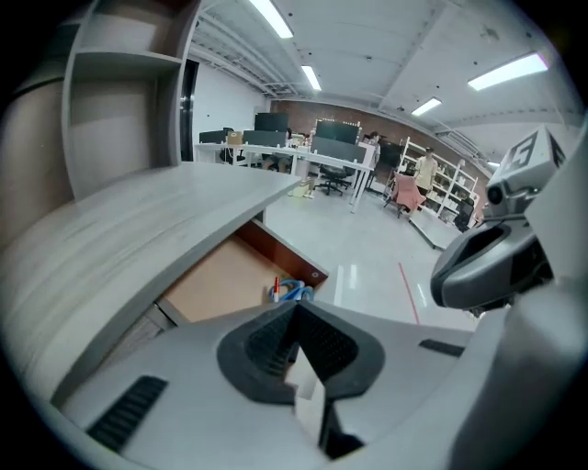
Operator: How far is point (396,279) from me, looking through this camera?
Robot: Close to 110 cm.
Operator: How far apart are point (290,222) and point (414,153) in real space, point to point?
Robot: 441 cm or so.
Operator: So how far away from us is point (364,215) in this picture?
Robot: Its depth is about 224 cm.
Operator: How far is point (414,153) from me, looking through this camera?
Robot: 300 cm or so.
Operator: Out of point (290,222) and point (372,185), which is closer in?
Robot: It looks like point (290,222) is nearer.
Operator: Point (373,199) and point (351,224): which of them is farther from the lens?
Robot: Looks like point (373,199).
